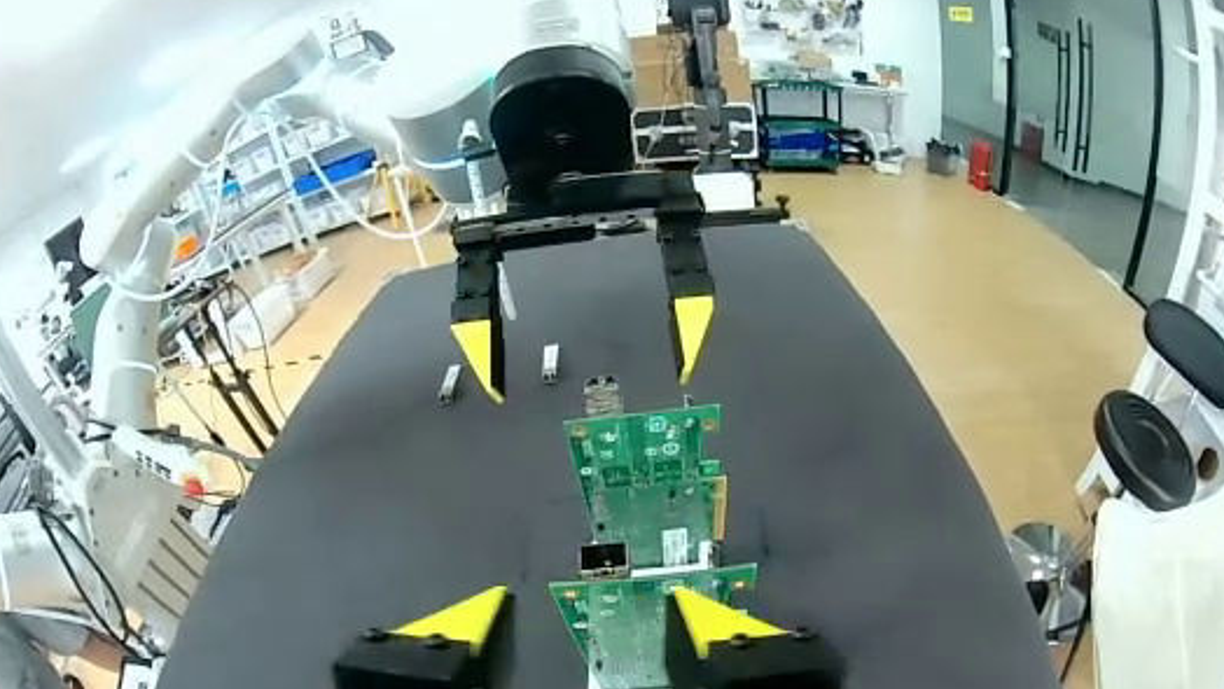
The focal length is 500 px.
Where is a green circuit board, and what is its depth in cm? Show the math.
Position in the image: (650, 484)
Opposite edges: (582, 496), (724, 481)
Size in the image = √((724 − 582)² + (496 − 481)²) = 143 px
Physical size ≈ 6.6 cm
Distance = focal length × physical size ÷ size in the image = 500 × 6.6 ÷ 143 = 23.1 cm
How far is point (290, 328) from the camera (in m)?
2.64
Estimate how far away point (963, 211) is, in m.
2.51
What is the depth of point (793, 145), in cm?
311.4
